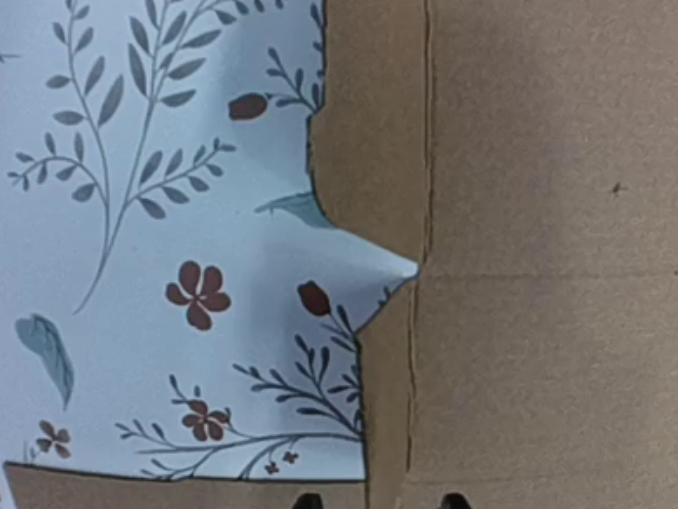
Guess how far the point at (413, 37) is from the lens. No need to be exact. 13 centimeters.
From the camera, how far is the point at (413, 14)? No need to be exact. 13 centimeters.
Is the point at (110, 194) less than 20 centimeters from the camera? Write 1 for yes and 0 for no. 1
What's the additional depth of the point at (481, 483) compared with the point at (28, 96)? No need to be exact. 2 centimeters.
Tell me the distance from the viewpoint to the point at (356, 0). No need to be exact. 13 centimeters.
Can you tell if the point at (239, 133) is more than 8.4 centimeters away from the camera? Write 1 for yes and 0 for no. 1
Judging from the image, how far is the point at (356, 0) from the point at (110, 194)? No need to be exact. 8 centimeters.
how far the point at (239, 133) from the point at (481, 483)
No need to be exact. 12 centimeters.
